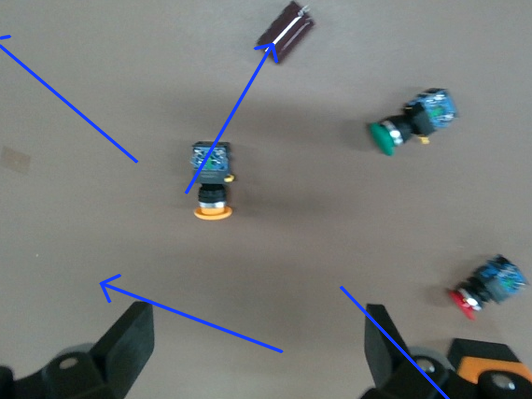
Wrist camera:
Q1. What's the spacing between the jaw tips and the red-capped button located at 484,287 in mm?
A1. 355

